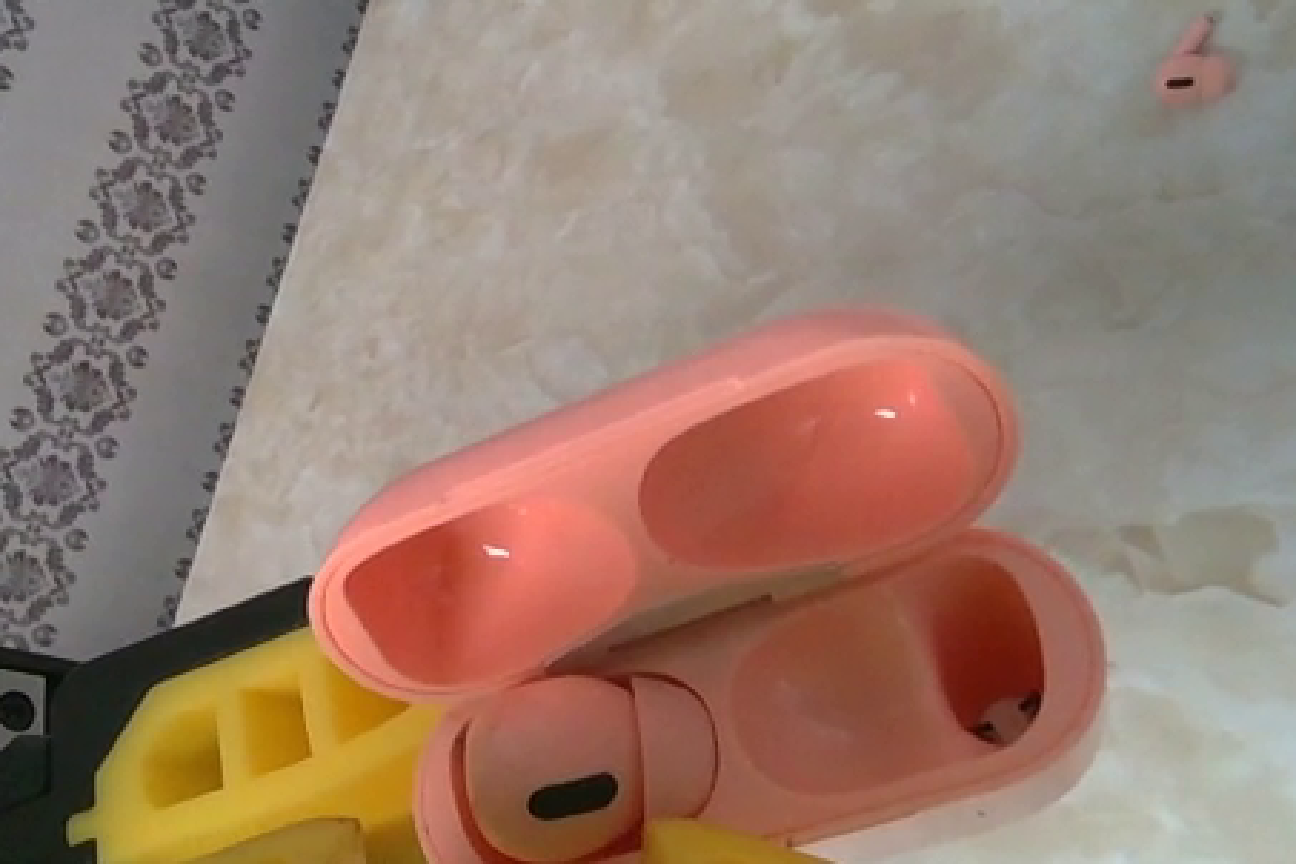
the lid at (685, 464) measured length: 6 cm
depth order the loose earbud at (1185, 72) vs the coral case at (885, 708) - farther: The loose earbud
nearest pick (the lid at (685, 464), the desk at (813, 64)): The lid
